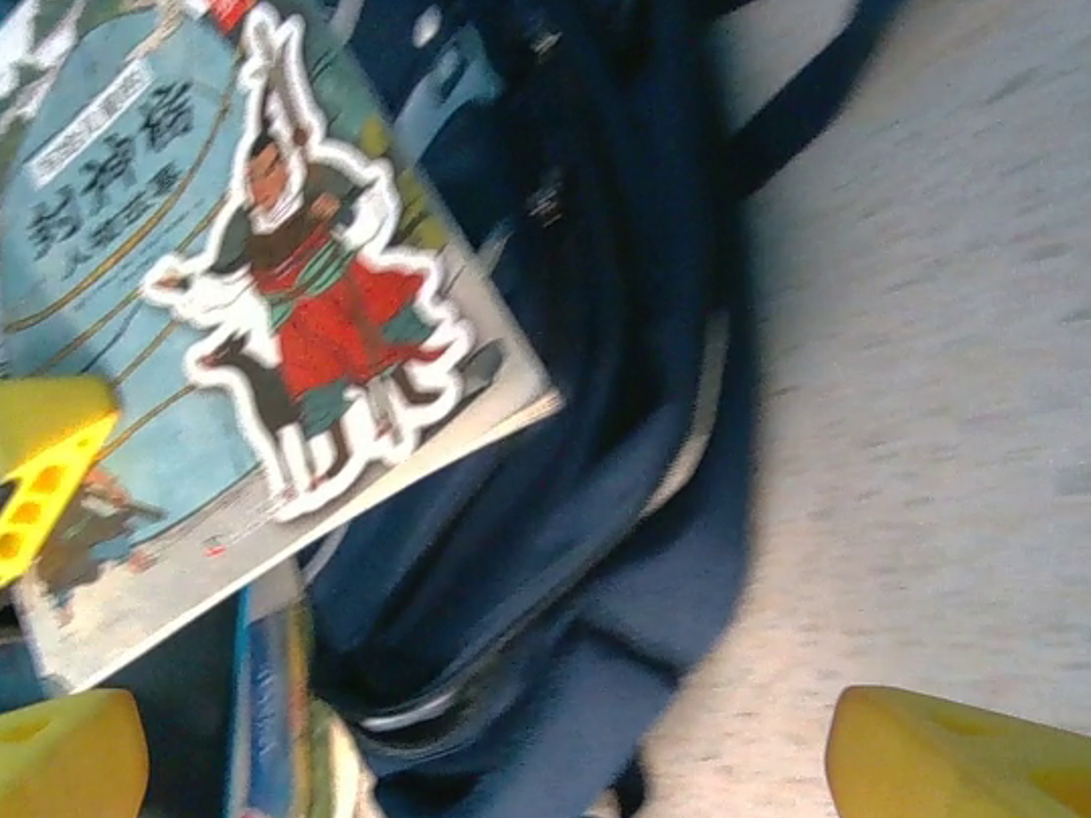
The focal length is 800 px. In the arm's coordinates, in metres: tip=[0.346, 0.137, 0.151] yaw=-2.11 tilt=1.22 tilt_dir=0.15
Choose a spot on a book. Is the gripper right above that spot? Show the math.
Book: pixel (166, 199)
Going straight down, the gripper lands at: (1088, 721)
Gap right in the picture ≈ -0.129 m
Gap up in the picture ≈ 0.150 m
Picture right, in the arm's axes = (cos(yaw), sin(yaw)) = (cos(-2.11), sin(-2.11)) = (-0.513, -0.858)
Picture up, in the arm's axes = (-sin(yaw), cos(yaw)) = (0.858, -0.513)
Move = gap right * picture right + gap up * picture up = -0.129 * (-0.513, -0.858) + 0.150 * (0.858, -0.513) = (0.195, 0.034) m
New position = tip + move = (0.346, 0.137) + (0.195, 0.034) = (0.541, 0.171) m
Distance to move = sqrt(0.195^2 + 0.034^2) = 0.198 m
Lined up (within 0.02 m)? 0.198 >= 0.02, so no
